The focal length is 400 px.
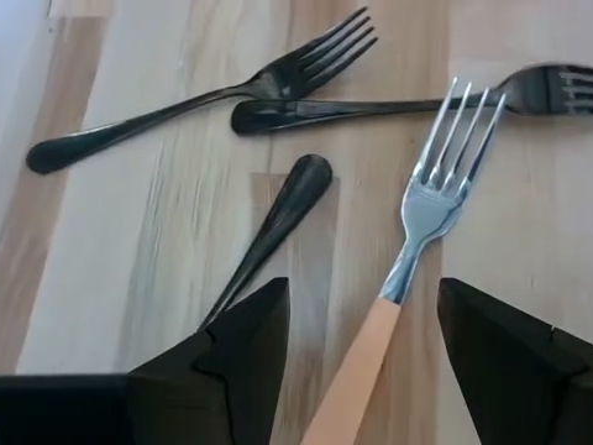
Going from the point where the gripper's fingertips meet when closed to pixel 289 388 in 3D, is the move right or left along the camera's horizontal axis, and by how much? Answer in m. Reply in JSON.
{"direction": "left", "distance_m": 0.021}

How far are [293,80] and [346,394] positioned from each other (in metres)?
0.132

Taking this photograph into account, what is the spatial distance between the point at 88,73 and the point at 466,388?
21.6cm

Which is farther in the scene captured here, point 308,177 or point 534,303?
point 308,177

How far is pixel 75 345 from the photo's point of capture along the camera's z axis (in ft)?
0.562

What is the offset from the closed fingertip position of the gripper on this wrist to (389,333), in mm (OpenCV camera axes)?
(16, 21, 38)

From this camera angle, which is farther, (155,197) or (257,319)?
(155,197)

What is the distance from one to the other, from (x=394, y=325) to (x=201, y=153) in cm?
11.1

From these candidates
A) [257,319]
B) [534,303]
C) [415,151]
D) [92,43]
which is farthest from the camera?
[92,43]

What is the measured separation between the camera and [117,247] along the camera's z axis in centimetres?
17.9

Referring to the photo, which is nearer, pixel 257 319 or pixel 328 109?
pixel 257 319

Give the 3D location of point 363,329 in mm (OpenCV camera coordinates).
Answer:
(26, 40, 149)

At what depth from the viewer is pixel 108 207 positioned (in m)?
0.185

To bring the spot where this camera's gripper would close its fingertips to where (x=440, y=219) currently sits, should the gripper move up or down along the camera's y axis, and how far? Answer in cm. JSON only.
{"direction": "up", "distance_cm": 2.1}

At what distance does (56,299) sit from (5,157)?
7.8cm

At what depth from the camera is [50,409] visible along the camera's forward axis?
37 millimetres

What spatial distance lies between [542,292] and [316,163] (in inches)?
3.97

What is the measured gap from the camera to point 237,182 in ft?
0.576

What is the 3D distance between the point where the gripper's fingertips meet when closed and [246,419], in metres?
0.050

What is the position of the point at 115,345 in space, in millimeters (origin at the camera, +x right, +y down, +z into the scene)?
(-73, 50, 168)

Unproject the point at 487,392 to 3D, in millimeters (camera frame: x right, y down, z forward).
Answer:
(38, 34, 77)

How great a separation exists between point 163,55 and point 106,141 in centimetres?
5.0

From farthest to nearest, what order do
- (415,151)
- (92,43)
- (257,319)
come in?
(92,43) > (415,151) > (257,319)

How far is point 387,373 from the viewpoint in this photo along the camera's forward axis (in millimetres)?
145

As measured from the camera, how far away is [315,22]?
7.44 inches

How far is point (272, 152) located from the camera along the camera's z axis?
17.6 cm

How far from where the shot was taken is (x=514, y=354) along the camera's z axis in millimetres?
67
